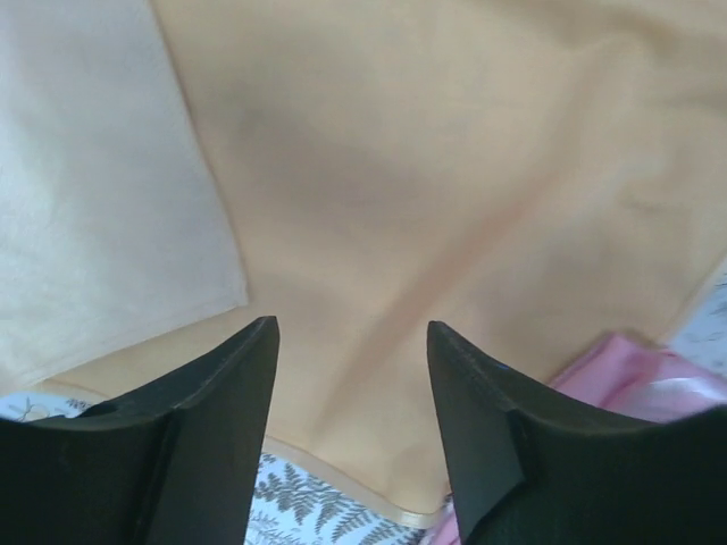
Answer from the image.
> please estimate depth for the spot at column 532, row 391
8.7 cm.
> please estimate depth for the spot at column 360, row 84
17.9 cm.
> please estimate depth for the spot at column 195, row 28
17.0 cm.
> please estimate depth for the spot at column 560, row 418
7.1 cm.
